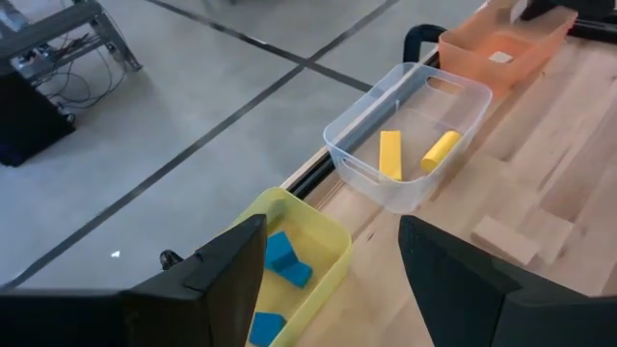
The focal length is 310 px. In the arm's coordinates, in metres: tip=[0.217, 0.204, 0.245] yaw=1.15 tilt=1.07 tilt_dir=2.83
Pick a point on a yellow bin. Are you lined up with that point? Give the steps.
Yellow bin: at (328, 231)
Spot straight below the gripper: below the image
Error right in the image: about -0.034 m
Error up in the image: about 0.130 m
Image right, in the arm's axes = (cos(yaw), sin(yaw)) = (cos(1.15), sin(1.15)) = (0.408, 0.913)
Image up, in the arm's axes = (-sin(yaw), cos(yaw)) = (-0.913, 0.408)
Move = error right * image right + error up * image up = -0.034 * (0.408, 0.913) + 0.130 * (-0.913, 0.408) = (-0.133, 0.022) m
Goal = tip + move = (0.217, 0.204) + (-0.133, 0.022) = (0.084, 0.226) m
Length of the move = sqrt((-0.133)^2 + 0.022^2) = 0.135 m
Lined up (within 0.02 m)? 0.135 >= 0.02, so no
